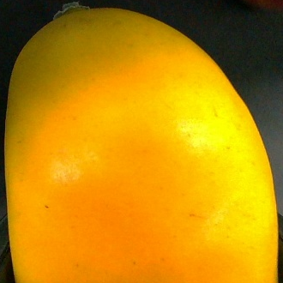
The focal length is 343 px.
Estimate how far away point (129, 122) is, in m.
0.065
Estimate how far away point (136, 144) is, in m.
0.064
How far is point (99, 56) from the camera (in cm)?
6.8
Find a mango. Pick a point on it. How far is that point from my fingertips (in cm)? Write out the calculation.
Where the fingertips would meet: at (132, 201), depth ≈ 10.0 cm
Mango: at (140, 182), depth ≈ 6.4 cm
Forward = object depth - fingertip depth = 6.4 - 10.0 = -3.6 cm
Right of the fingertips ≈ -0.1 cm
Down from the fingertips ≈ -1.2 cm
Total distance = √(forward² + right² + down²) = √((-3.6)² + (-0.1)² + (-1.2)²) = 3.8 cm
